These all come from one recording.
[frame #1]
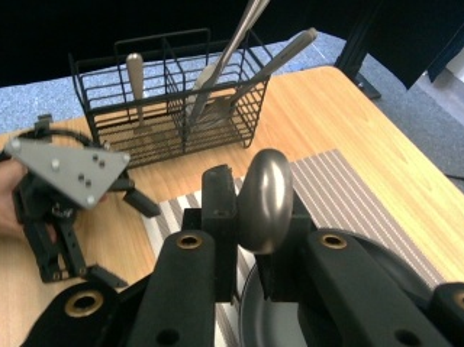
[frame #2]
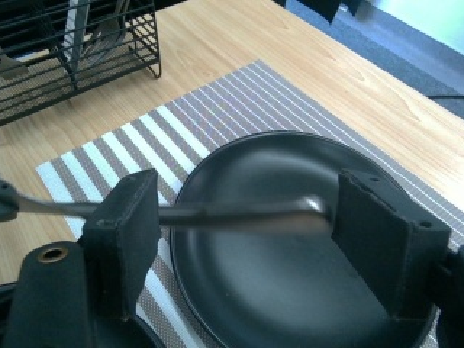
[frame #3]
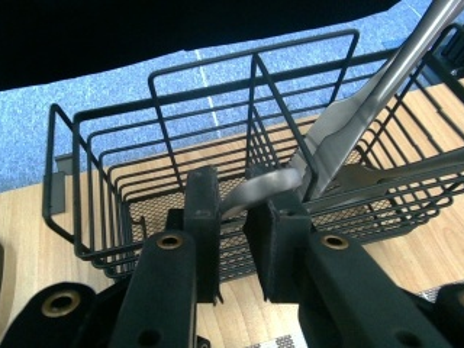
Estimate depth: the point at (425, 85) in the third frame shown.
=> 123.2 centimeters.
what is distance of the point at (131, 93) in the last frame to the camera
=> 122.1 centimeters.
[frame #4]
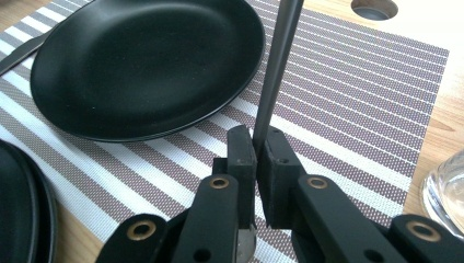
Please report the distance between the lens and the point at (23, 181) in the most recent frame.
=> 14.6 centimeters.
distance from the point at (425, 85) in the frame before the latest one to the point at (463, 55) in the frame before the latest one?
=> 14.3 centimeters.
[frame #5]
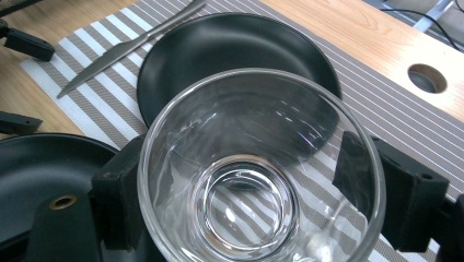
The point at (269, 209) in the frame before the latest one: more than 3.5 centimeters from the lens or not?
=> Yes.
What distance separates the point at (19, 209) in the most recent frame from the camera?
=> 18.8 centimeters.
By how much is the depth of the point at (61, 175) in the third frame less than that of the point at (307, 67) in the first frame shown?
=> 137.2 centimeters.
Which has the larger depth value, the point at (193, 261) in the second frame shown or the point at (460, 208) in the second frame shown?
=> The point at (460, 208) in the second frame shown.
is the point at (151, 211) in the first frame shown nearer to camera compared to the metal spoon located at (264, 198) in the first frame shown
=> No.
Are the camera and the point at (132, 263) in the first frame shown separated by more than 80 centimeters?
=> No.
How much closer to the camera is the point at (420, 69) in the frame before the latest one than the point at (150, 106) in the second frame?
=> 14.3 centimeters.
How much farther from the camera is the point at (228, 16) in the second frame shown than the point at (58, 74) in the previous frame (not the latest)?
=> 26.4 centimeters.
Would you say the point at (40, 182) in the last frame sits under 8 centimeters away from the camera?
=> No.
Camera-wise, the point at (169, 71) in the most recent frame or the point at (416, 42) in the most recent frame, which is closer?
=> The point at (169, 71) in the most recent frame.
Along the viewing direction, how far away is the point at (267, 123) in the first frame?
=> 49.6 centimeters.
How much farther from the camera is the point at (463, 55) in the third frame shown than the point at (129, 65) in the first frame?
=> 94.9 centimeters.
